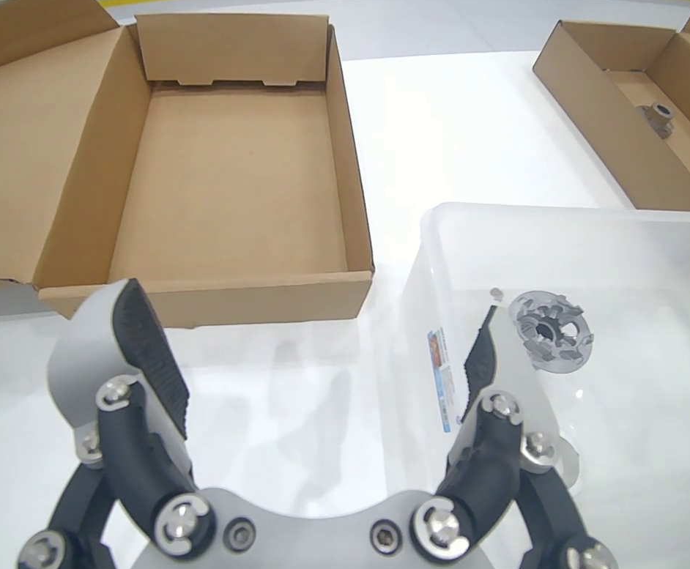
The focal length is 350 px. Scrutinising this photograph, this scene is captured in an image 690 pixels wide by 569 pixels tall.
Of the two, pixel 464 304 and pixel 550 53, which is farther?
pixel 550 53

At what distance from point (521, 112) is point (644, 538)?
432mm

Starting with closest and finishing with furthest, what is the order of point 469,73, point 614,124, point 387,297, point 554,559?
point 554,559 < point 387,297 < point 614,124 < point 469,73

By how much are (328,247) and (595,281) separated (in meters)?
0.242

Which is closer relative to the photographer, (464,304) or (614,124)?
(464,304)

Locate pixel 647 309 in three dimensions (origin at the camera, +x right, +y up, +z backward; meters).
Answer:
(0.271, -0.023, -0.340)

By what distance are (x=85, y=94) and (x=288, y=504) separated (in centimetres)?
37.7

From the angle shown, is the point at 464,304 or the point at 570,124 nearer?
the point at 464,304

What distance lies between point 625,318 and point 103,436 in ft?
1.305

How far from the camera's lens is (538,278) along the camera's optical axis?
327 millimetres

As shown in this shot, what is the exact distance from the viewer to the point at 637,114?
14.71 inches

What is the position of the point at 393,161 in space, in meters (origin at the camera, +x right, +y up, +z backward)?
(0.050, 0.128, -0.379)

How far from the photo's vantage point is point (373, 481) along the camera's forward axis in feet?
0.779

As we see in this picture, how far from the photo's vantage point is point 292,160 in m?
0.359

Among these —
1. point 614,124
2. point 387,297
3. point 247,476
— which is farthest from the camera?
point 614,124

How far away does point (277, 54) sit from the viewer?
1.237 ft

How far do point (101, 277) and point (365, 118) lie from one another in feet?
1.056

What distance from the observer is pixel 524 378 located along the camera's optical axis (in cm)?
10.4

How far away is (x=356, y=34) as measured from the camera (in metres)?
1.342

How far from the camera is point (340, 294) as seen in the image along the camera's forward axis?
24.1 cm

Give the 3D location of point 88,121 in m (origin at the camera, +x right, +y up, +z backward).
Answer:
(-0.215, 0.139, -0.265)

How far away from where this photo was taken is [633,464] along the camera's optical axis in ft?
0.893

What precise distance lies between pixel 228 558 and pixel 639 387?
1.175ft
